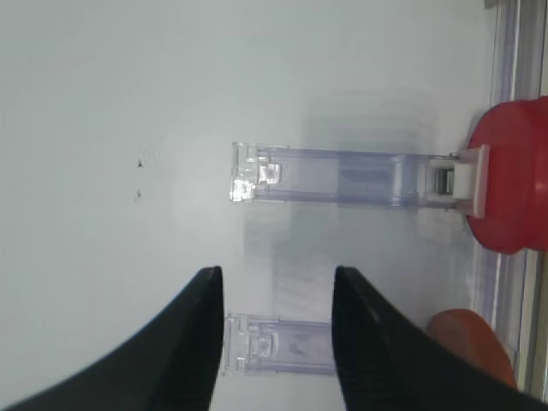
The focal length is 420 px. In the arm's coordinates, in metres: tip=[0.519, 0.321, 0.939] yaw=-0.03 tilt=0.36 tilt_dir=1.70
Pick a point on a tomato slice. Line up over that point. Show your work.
Tomato slice: pixel (514, 183)
Going straight down, the gripper lands at: (288, 224)
Error right in the picture ≈ 0.110 m
Error up in the picture ≈ 0.027 m
Picture right, in the arm's axes = (cos(yaw), sin(yaw)) = (cos(-0.03), sin(-0.03)) = (1.000, -0.030)
Picture up, in the arm's axes = (-sin(yaw), cos(yaw)) = (0.030, 1.000)
Move = error right * picture right + error up * picture up = 0.110 * (1.000, -0.030) + 0.027 * (0.030, 1.000) = (0.111, 0.024) m
Goal = tip + move = (0.519, 0.321) + (0.111, 0.024) = (0.630, 0.345) m
Distance to move = sqrt(0.111^2 + 0.024^2) = 0.114 m
Already lined up (within 0.02 m)? 0.114 >= 0.02, so no
